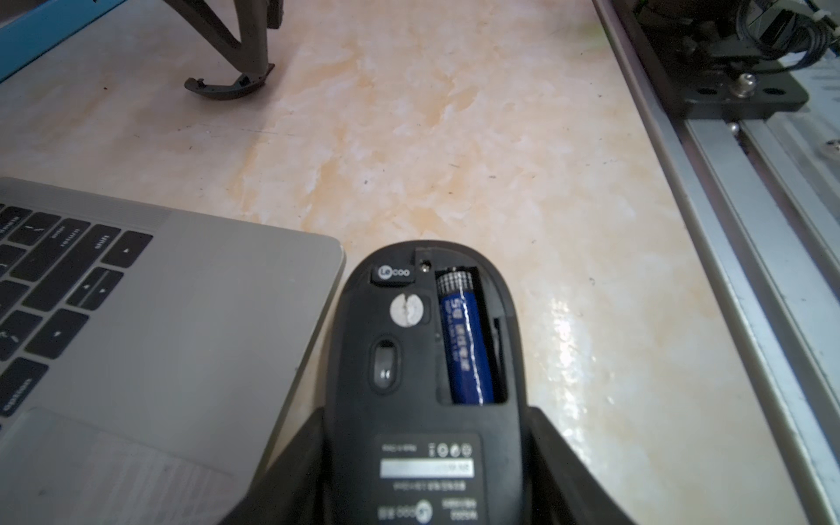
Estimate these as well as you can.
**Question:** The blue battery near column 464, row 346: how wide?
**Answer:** 1.1 cm

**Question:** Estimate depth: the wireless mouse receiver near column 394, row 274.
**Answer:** 9.5 cm

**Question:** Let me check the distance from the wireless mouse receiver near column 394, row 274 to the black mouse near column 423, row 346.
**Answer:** 2.4 cm

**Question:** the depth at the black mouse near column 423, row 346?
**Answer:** 8.4 cm

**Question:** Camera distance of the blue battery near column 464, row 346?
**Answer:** 8.4 cm

